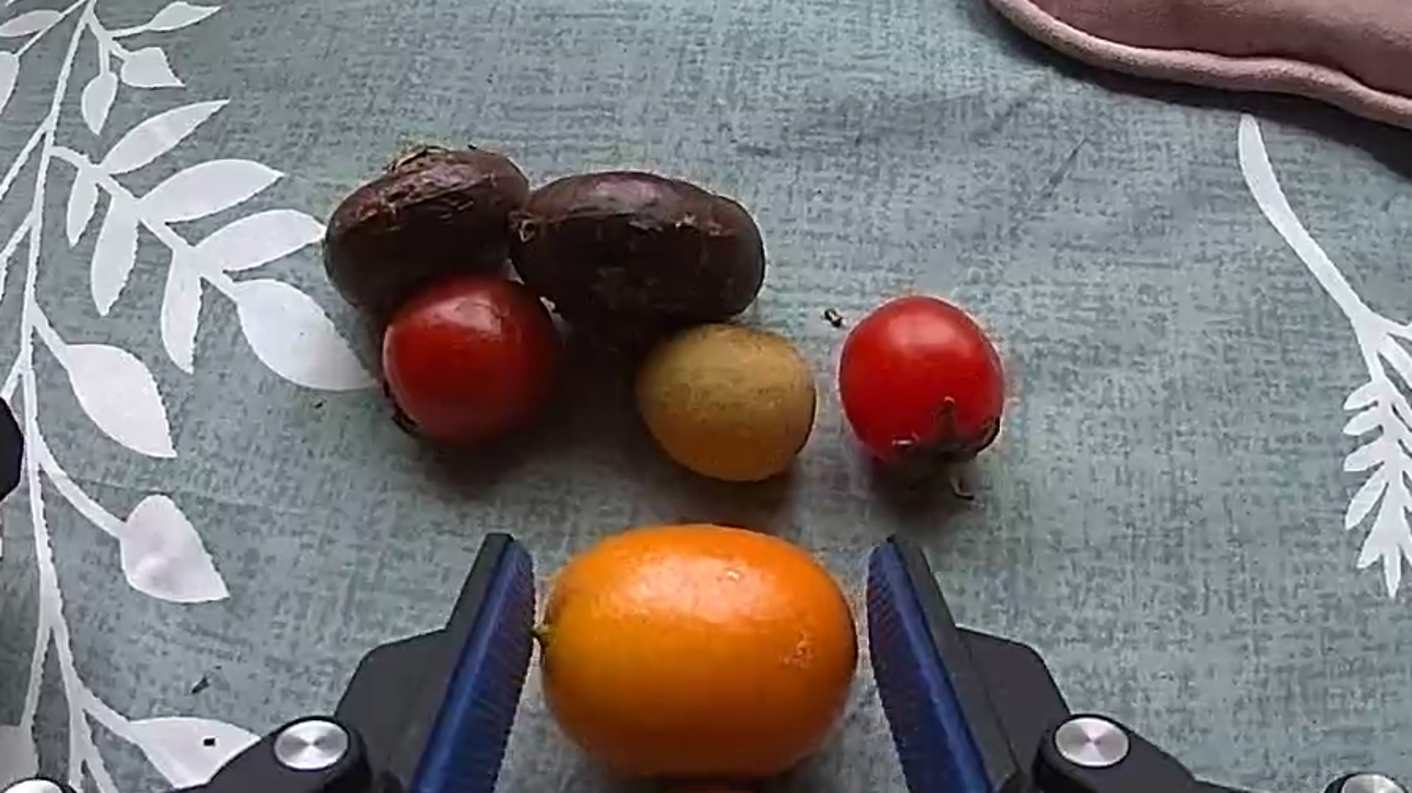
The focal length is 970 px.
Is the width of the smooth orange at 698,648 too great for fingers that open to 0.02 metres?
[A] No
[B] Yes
[B] Yes
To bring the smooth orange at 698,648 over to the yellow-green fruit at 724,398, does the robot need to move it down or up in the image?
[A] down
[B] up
[B] up
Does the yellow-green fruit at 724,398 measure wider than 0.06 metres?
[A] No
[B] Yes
[A] No
